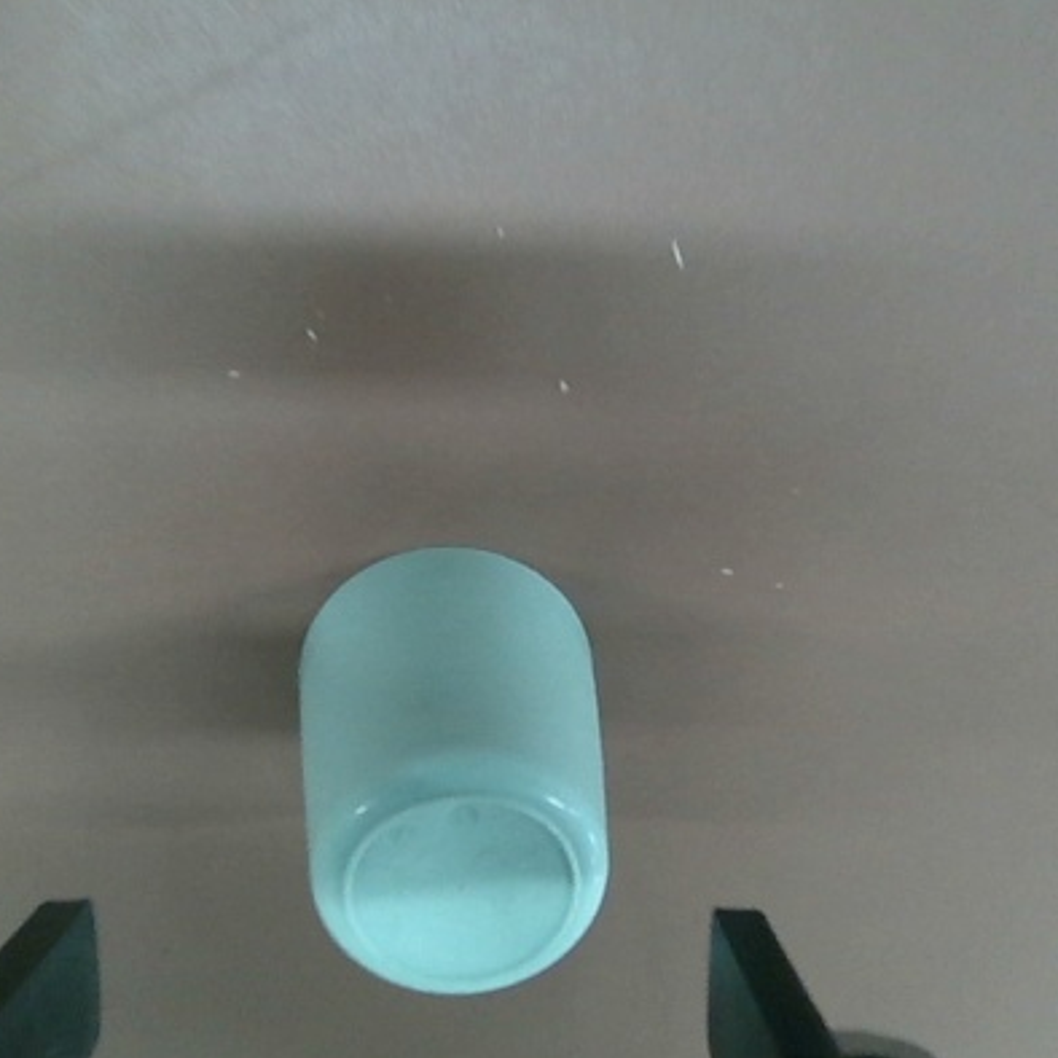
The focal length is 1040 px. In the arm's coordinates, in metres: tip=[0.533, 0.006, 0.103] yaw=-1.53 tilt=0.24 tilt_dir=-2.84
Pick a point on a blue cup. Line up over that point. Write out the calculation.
Blue cup: pixel (455, 793)
Where the gripper would land: (411, 838)
Offset right in the picture ≈ 0.008 m
Offset up in the picture ≈ 0.010 m
Picture right, in the arm's axes = (cos(yaw), sin(yaw)) = (cos(-1.53), sin(-1.53)) = (0.041, -0.999)
Picture up, in the arm's axes = (-sin(yaw), cos(yaw)) = (0.999, 0.041)
Move = offset right × picture right + offset up × picture up = 0.008 × (0.041, -0.999) + 0.010 × (0.999, 0.041) = (0.010, -0.008) m
Target = tip + move = (0.533, 0.006) + (0.010, -0.008) = (0.543, -0.002) m
Length of the move = √(0.010² + (-0.008)²) = 0.013 m
Lined up already (within 0.02 m)? 0.013 < 0.02, so yes
